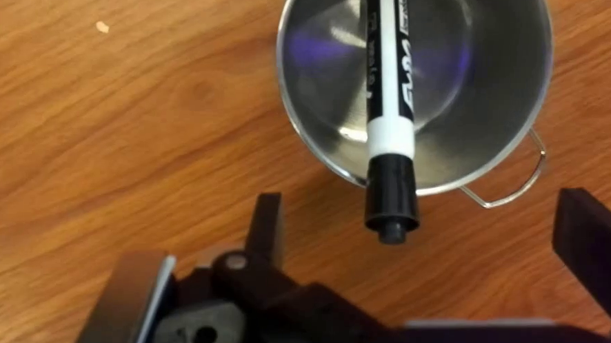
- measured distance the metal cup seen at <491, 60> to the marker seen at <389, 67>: 5.4 centimeters
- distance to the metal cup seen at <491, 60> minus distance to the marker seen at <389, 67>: 3.1 centimeters
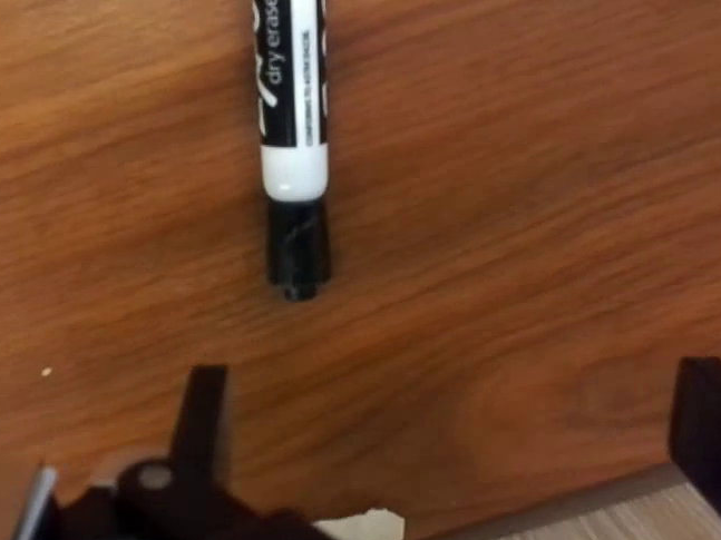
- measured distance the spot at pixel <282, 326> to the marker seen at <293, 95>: 6.7 centimeters
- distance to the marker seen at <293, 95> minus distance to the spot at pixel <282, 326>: -3.2 centimeters
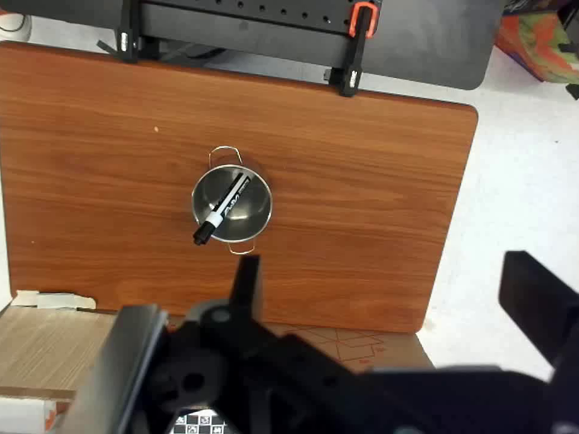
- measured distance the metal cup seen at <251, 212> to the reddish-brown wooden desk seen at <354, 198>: 14.0 centimeters
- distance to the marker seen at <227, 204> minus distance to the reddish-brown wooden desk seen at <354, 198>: -8.9 centimeters
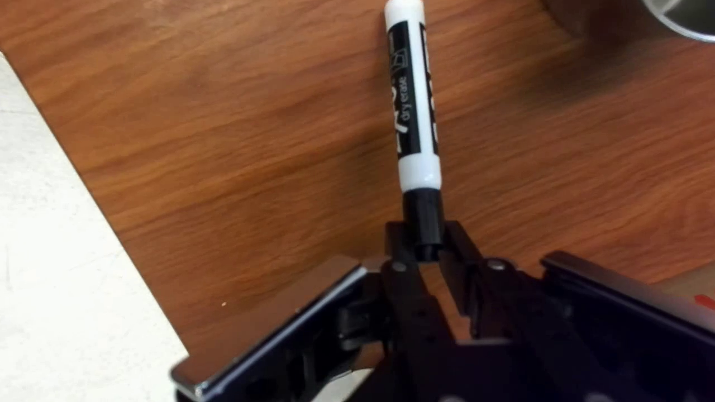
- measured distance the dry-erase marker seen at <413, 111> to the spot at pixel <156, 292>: 17.6 centimeters
